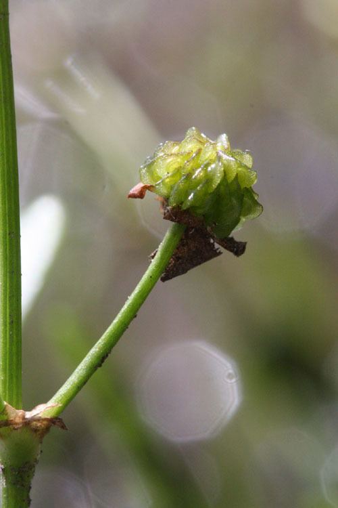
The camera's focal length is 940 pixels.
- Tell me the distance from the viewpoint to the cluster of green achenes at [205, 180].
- approx. 4.7 cm
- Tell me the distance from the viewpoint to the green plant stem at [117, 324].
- approx. 4.5 cm
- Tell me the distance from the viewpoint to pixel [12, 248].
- approx. 4.7 cm
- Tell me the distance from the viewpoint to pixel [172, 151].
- approx. 4.8 cm
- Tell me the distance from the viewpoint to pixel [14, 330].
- approx. 4.7 cm
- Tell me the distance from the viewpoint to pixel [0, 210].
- approx. 4.7 cm
